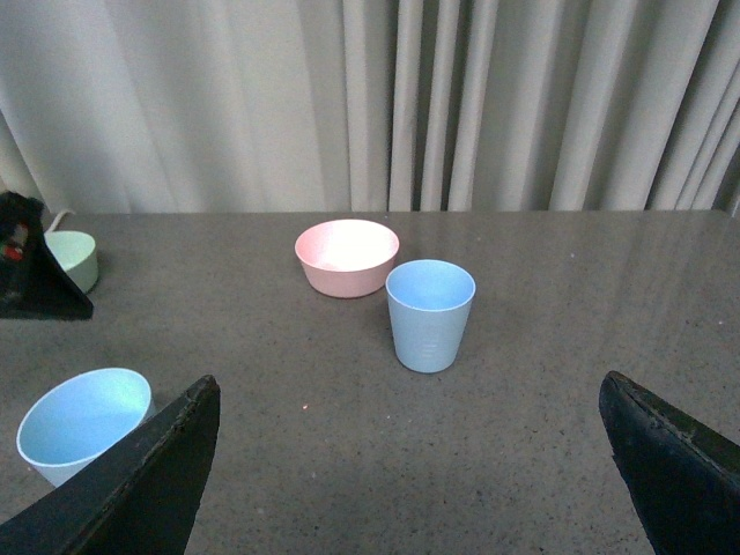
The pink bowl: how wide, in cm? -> Roughly 11.6cm
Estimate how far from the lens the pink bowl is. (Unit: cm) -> Roughly 58.9cm
